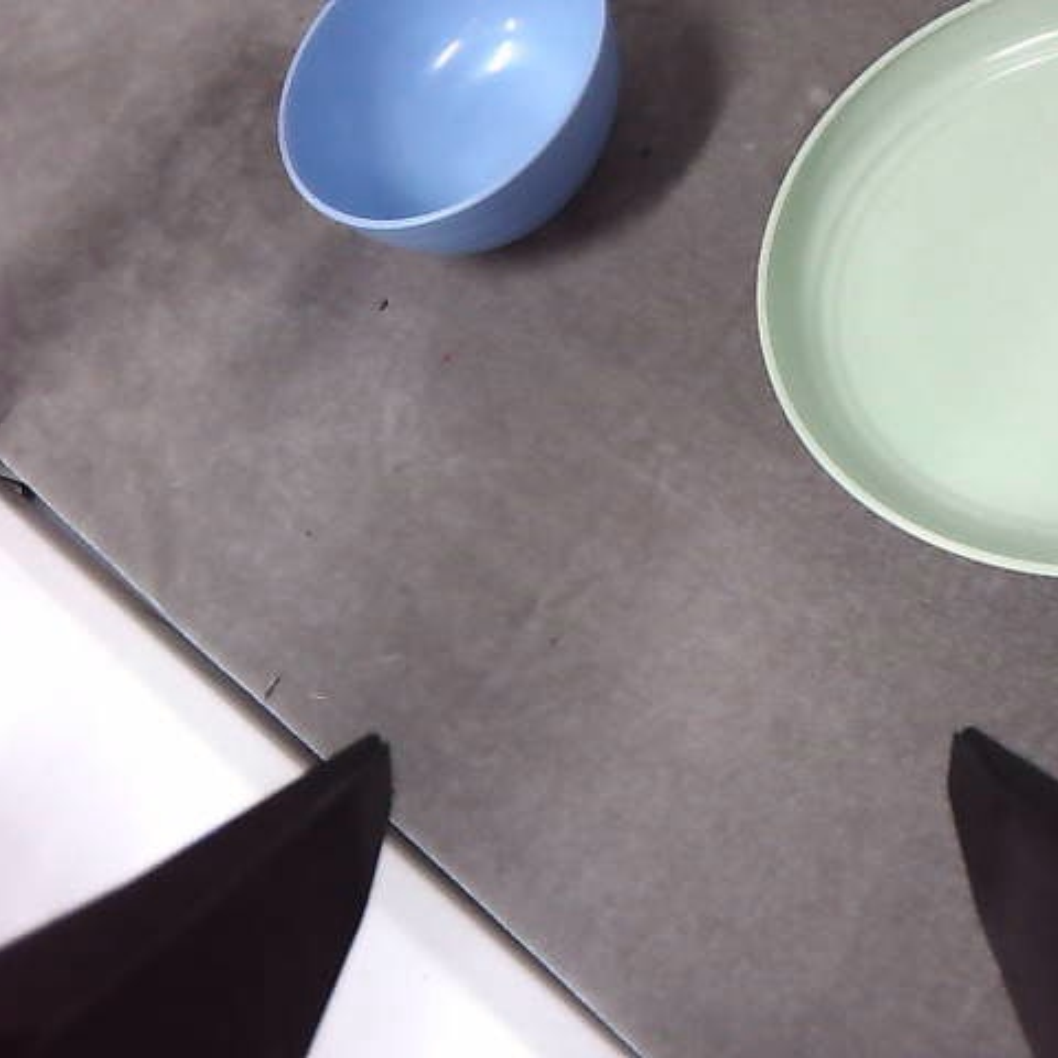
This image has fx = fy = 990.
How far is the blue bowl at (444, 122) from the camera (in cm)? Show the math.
Real span ≈ 12.7 cm
Opposite edges: (281, 126), (609, 126)
Apparent span = 609 - 281 = 328 px
Distance = focal length × real span / apparent span = 990 × 12.7 / 328 = 38.3 cm
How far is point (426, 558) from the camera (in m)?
0.36
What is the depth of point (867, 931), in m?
0.28
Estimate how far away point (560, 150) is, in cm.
33.7
